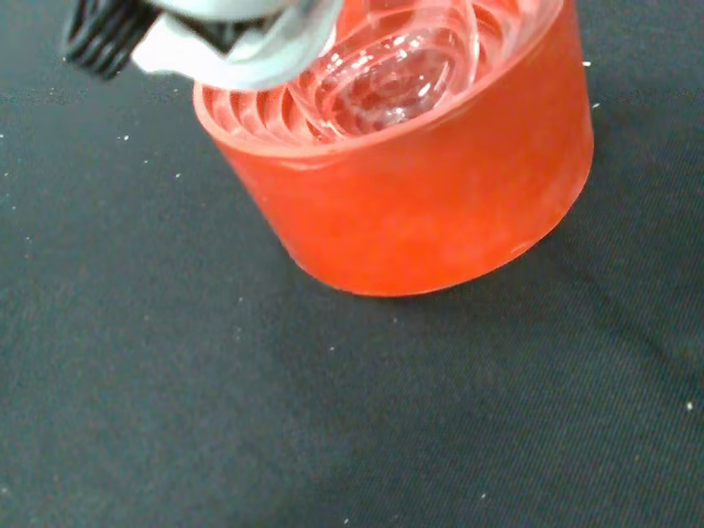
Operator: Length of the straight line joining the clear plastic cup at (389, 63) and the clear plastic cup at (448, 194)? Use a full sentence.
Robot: In the real scene, the clear plastic cup at (389, 63) and the clear plastic cup at (448, 194) are separated by 5 cm, point to point.
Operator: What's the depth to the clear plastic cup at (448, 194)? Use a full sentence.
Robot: The clear plastic cup at (448, 194) has a depth from the camera of 14 cm.
